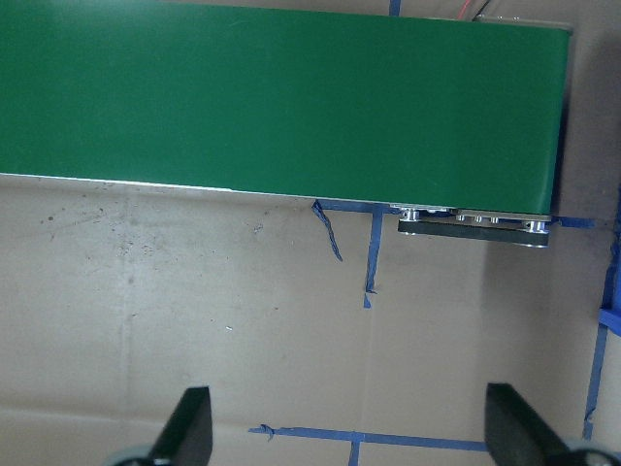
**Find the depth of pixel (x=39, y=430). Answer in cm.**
48.3 cm

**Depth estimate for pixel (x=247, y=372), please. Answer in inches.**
18.5 in

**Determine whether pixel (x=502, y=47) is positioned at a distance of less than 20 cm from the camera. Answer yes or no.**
no

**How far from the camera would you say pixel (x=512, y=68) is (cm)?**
36.6 cm

